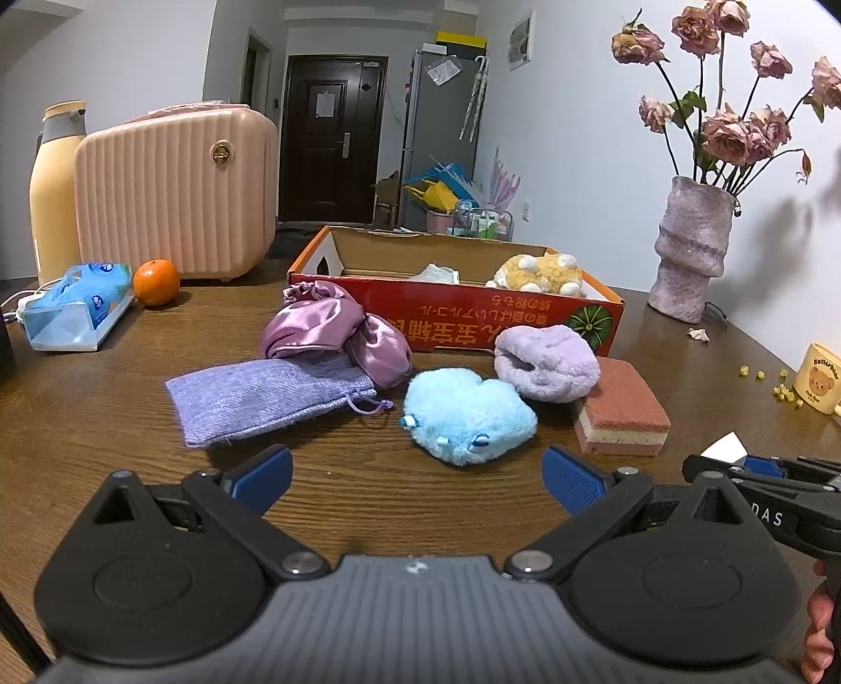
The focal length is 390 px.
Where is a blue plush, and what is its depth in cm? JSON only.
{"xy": [462, 419], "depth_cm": 23.3}
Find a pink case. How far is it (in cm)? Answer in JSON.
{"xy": [179, 183], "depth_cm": 39.9}
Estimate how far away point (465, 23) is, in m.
2.674
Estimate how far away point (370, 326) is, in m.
0.295
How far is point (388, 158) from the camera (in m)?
4.321
